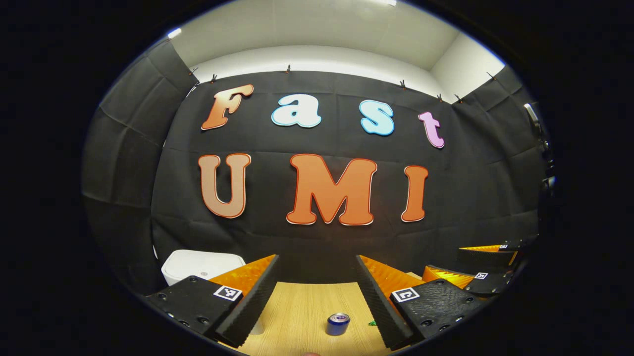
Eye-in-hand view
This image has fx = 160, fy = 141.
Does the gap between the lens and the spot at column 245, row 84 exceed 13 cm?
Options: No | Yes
Yes
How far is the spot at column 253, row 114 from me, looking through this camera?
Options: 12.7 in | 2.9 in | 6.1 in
12.7 in
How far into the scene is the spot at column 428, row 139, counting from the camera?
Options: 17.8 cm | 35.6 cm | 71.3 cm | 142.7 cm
35.6 cm
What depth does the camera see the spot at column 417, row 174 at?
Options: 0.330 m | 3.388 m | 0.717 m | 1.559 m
0.330 m
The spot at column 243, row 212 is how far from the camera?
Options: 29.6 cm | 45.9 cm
29.6 cm
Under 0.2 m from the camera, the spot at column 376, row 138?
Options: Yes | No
No
